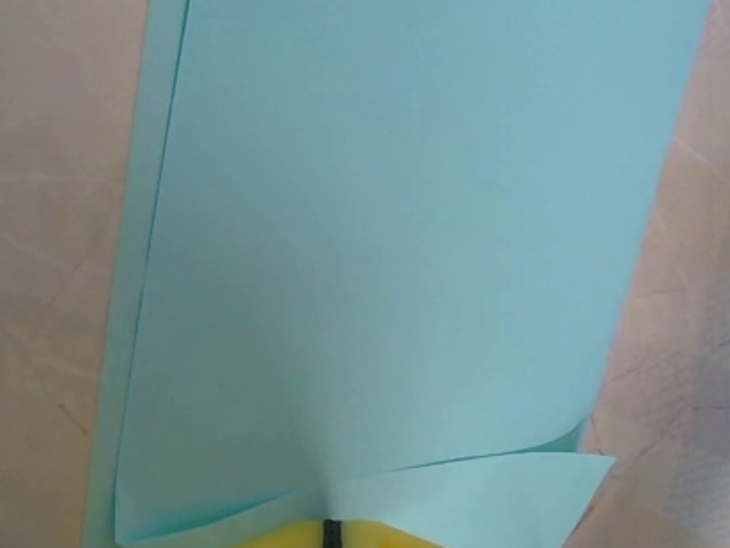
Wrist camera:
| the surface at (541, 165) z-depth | 0.106 m. |
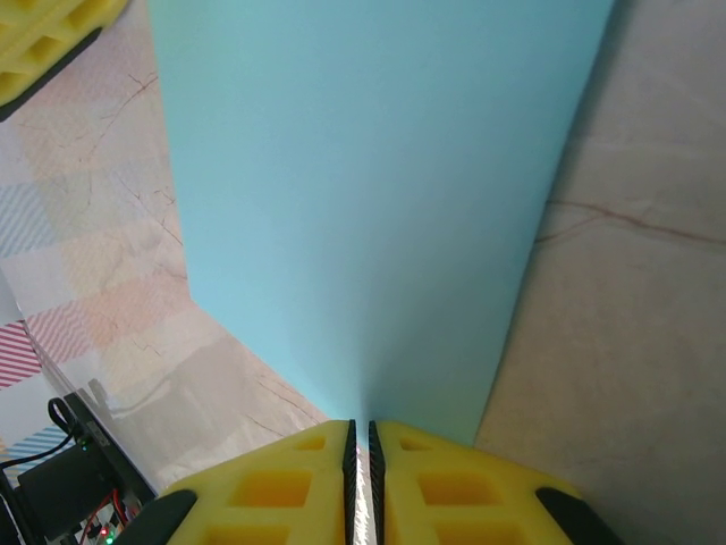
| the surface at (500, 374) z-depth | 0.065 m. |
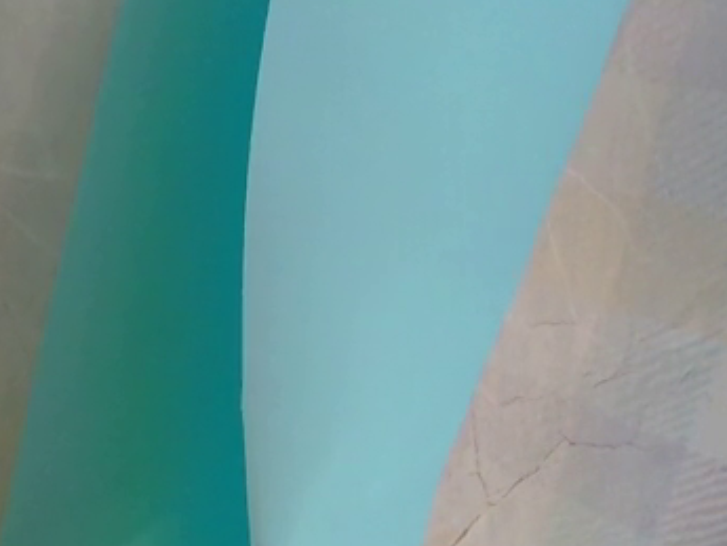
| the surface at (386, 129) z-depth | 0.117 m. |
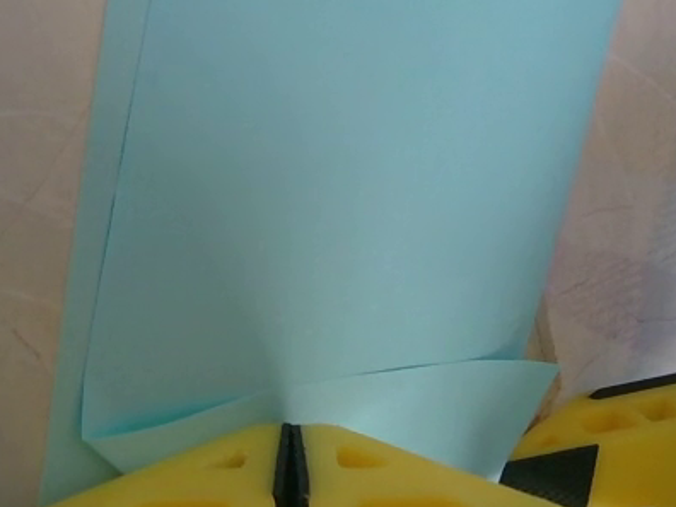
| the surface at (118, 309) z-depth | 0.069 m. |
